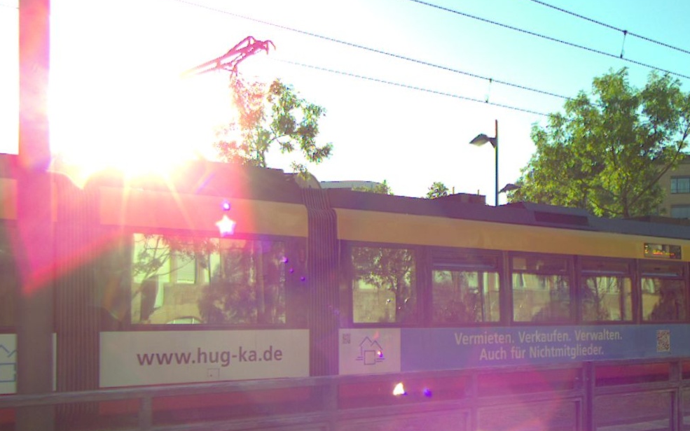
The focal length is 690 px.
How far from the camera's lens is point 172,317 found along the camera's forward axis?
28.4ft

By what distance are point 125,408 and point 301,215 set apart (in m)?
3.57

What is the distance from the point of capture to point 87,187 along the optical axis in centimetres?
838

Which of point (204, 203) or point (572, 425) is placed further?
point (204, 203)

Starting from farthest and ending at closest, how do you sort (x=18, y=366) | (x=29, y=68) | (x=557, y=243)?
(x=557, y=243) > (x=18, y=366) > (x=29, y=68)

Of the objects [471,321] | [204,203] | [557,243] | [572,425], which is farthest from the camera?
[557,243]

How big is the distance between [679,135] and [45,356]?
68.0ft

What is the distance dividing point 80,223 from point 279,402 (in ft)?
12.1

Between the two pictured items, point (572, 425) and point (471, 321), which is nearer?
point (572, 425)

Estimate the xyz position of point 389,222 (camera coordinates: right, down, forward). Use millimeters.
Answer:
(694, 121, 10799)

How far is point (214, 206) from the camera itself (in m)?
9.23

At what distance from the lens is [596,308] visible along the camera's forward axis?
13.4 meters

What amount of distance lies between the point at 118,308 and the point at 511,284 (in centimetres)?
683

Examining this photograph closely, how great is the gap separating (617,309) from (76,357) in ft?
33.6

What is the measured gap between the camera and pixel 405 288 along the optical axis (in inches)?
520

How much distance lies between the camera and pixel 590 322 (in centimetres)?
1307

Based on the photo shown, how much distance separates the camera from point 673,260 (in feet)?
49.6

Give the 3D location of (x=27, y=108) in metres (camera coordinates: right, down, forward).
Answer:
(-0.99, -0.32, 2.17)

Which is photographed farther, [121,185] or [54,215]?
[121,185]

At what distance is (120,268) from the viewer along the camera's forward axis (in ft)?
27.8

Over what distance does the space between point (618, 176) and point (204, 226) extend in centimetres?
1698

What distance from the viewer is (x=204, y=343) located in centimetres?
889

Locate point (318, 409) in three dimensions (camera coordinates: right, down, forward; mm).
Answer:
(-373, 2591, 9340)
